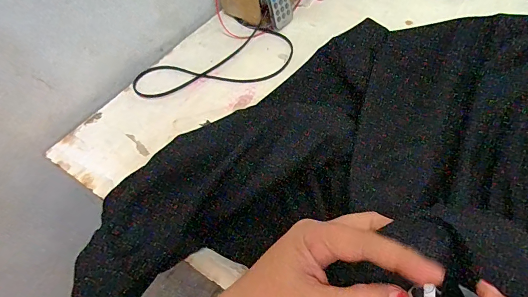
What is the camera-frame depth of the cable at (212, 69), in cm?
46.2
